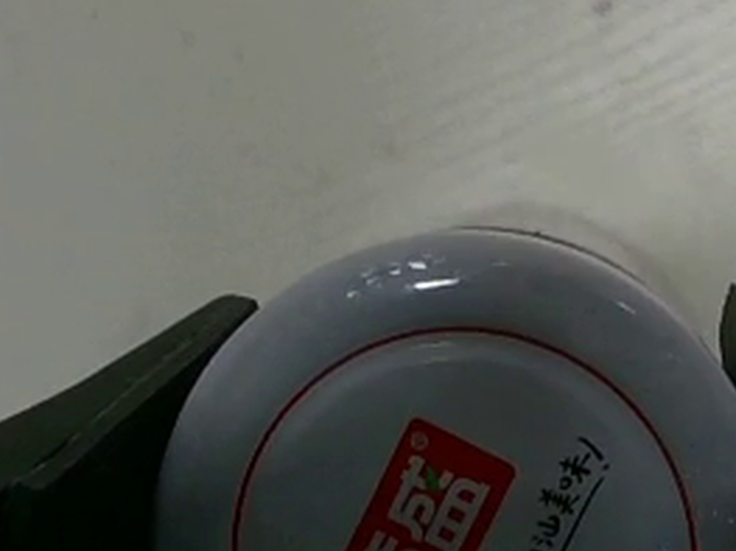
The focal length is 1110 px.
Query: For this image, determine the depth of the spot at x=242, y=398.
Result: The camera is separated from the spot at x=242, y=398 by 9.9 centimetres.
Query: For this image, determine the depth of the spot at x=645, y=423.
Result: The camera is separated from the spot at x=645, y=423 by 9.2 centimetres.
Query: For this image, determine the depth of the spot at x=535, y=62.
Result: The camera is separated from the spot at x=535, y=62 by 19.9 centimetres.
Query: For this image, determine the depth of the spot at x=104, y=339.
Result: The camera is separated from the spot at x=104, y=339 by 22.0 centimetres.
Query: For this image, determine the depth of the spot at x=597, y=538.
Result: The camera is separated from the spot at x=597, y=538 by 9.1 centimetres.
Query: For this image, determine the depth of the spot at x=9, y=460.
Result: The camera is separated from the spot at x=9, y=460 by 9.6 centimetres.
